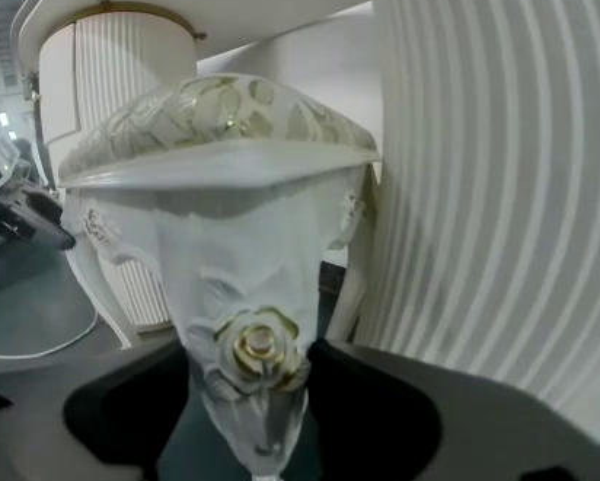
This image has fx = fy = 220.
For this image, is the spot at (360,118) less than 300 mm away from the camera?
No.

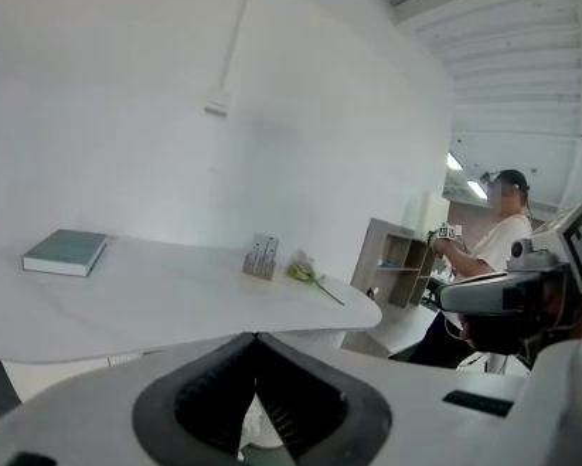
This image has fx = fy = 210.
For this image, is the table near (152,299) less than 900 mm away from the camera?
Yes.

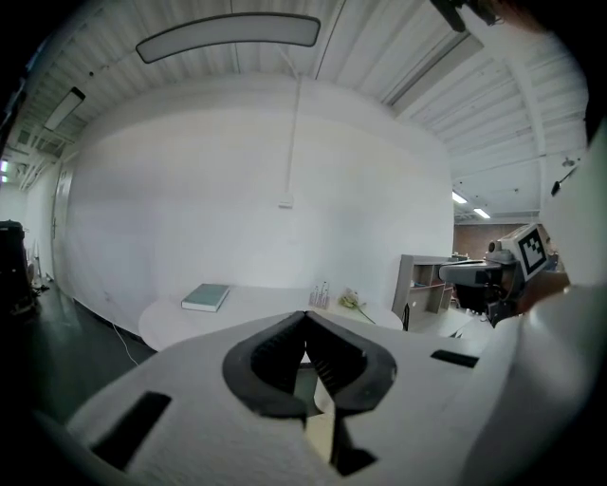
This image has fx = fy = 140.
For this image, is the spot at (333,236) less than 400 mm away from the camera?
No.

